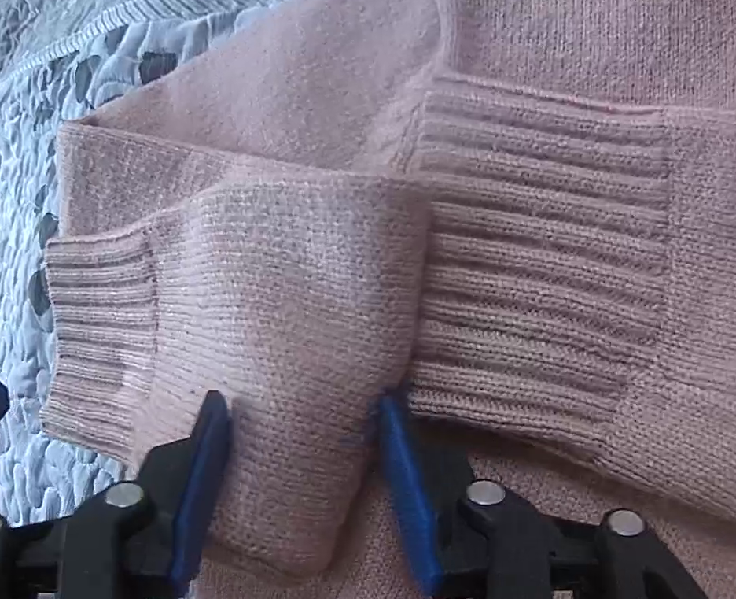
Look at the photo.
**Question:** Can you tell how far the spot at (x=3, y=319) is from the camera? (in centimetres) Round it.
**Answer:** Around 26 centimetres

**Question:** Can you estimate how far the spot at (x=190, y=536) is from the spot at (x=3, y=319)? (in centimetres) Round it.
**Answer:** Around 29 centimetres

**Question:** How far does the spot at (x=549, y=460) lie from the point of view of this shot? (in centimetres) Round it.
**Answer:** Around 12 centimetres

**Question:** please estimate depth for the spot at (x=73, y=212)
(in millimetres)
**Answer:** Around 178 millimetres

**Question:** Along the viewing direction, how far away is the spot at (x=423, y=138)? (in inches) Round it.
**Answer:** Around 5 inches

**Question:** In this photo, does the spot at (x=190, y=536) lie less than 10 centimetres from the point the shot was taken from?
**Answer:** Yes

